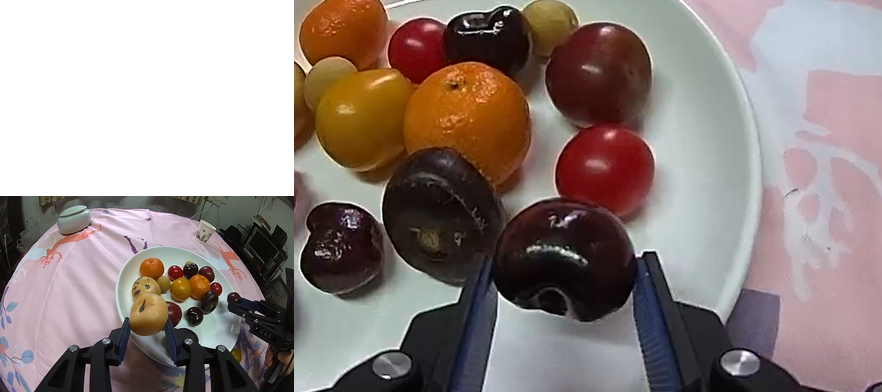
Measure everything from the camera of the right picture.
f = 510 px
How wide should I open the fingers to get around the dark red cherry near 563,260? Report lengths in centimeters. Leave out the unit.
3
